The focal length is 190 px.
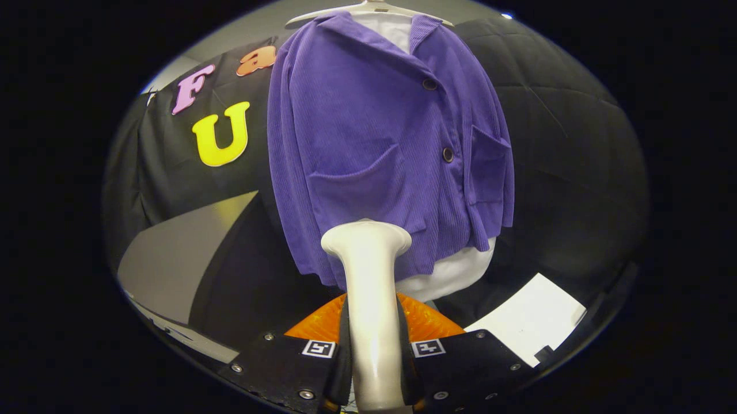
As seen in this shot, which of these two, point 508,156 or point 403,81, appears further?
point 508,156

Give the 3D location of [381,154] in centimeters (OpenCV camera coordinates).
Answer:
(1.1, -9.2, 24.1)

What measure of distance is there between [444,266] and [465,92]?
0.358m

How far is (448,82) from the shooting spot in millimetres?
207

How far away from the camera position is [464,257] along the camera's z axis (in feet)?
1.106

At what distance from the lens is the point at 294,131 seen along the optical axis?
8.50 inches

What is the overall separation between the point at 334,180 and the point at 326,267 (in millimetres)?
152

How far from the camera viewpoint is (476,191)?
28.3 cm

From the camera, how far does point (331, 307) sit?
11.4 centimetres

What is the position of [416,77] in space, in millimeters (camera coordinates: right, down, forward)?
(61, -224, 195)

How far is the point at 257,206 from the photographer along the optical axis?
0.884ft

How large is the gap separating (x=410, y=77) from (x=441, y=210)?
23.6 cm

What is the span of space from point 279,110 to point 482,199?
37.1cm

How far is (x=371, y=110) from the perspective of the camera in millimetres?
215

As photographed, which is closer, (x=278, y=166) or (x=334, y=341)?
(x=334, y=341)

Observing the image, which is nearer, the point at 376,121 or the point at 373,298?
the point at 373,298

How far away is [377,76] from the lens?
0.632 feet
